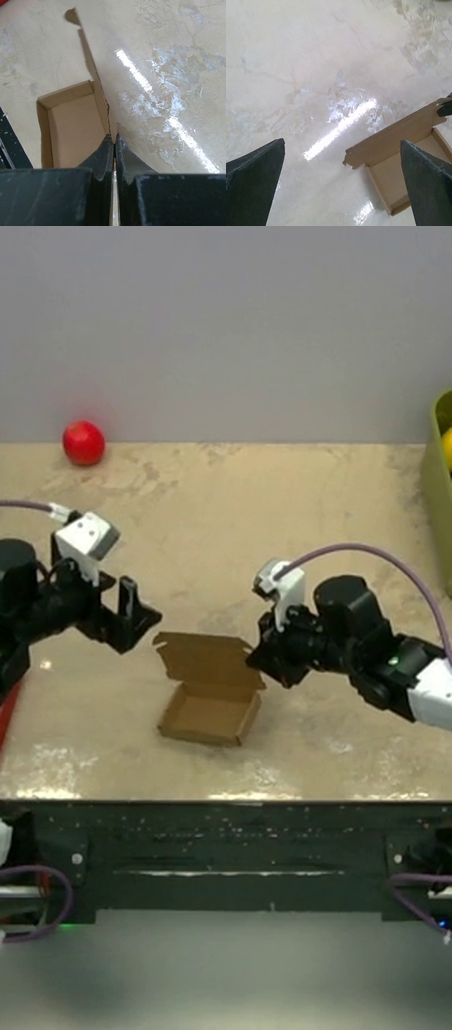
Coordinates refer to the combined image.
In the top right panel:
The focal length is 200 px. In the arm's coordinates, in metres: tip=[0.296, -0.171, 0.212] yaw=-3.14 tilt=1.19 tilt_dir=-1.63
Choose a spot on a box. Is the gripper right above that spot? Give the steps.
Box: at (387, 174)
Spot straight below the gripper: (328, 164)
Error right in the image ≈ 0.100 m
Error up in the image ≈ -0.016 m
Image right, in the arm's axes = (cos(yaw), sin(yaw)) = (cos(-3.14), sin(-3.14)) = (-1.000, -0.002)
Image up, in the arm's axes = (-sin(yaw), cos(yaw)) = (0.002, -1.000)
Move = error right × image right + error up × image up = 0.100 × (-1.000, -0.002) + (-0.016) × (0.002, -1.000) = (-0.100, 0.016) m
New position = tip + move = (0.296, -0.171) + (-0.100, 0.016) = (0.196, -0.155) m
Length of the move = √((-0.100)² + 0.016²) = 0.101 m
Lined up (within 0.02 m)? 0.101 ≥ 0.02, so no
